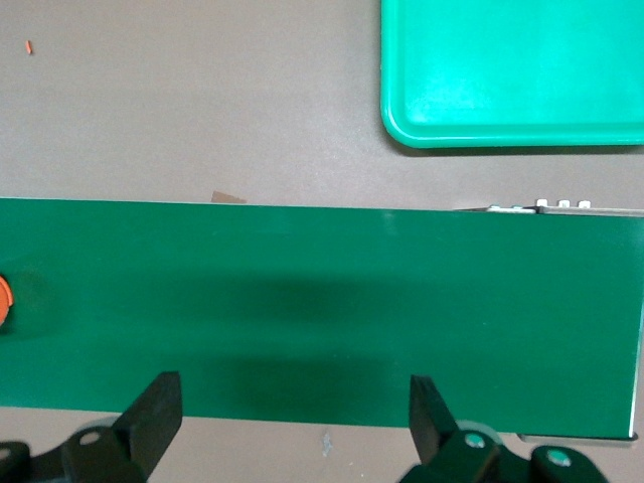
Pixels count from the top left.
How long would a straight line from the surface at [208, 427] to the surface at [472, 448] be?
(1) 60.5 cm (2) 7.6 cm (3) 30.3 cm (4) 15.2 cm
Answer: (3)
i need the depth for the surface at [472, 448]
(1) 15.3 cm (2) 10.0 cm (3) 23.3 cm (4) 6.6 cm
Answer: (2)
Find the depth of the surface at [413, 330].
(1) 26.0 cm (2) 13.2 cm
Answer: (1)
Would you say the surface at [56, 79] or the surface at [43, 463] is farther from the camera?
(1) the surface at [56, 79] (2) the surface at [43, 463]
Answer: (1)
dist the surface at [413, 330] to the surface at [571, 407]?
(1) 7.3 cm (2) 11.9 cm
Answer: (2)
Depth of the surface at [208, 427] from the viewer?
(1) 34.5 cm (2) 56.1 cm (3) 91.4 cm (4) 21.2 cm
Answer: (1)
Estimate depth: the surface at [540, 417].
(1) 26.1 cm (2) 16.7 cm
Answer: (1)
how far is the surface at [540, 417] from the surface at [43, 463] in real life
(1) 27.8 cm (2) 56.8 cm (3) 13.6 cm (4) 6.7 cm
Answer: (1)
